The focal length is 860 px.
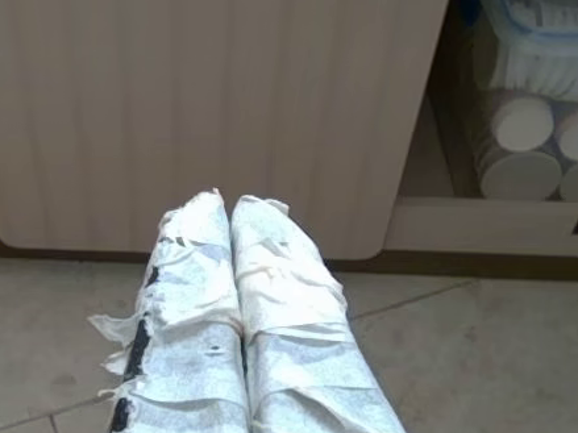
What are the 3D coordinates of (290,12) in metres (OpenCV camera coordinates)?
(-0.002, -0.167, 0.729)

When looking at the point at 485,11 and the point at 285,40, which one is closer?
the point at 285,40

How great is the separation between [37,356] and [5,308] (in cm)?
7.6

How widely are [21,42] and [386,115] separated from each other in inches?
13.08

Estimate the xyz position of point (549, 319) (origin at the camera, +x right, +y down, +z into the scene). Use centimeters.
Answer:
(28.0, 11.4, 98.7)

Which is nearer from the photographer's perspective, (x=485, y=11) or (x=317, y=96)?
(x=317, y=96)

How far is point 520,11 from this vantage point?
0.860 metres

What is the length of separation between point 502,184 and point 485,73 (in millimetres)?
124

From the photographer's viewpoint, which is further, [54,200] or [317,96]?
[54,200]

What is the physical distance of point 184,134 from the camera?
81.5cm

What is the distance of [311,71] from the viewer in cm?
77.2

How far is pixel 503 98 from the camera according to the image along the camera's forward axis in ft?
2.929

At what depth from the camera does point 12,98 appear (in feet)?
2.534

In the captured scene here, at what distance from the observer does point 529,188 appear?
964 mm

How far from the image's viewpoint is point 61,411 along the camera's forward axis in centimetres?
84.3

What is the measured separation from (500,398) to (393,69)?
0.361m

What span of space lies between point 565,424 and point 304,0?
1.618 ft

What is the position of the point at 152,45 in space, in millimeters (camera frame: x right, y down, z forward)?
(-119, -147, 743)

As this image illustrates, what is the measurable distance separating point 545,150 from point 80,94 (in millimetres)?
475

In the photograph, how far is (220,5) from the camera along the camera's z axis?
28.35 inches

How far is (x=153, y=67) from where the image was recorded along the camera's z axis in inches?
29.86
